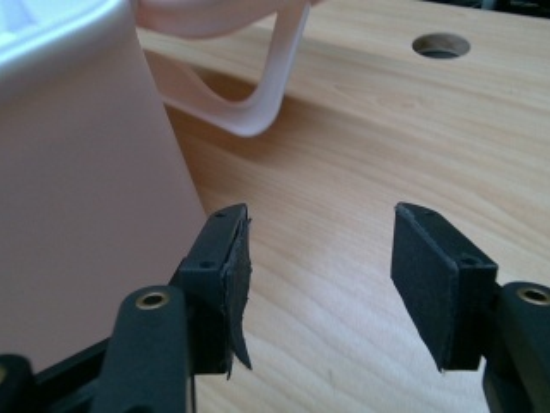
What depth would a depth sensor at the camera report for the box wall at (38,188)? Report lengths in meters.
approx. 0.120 meters
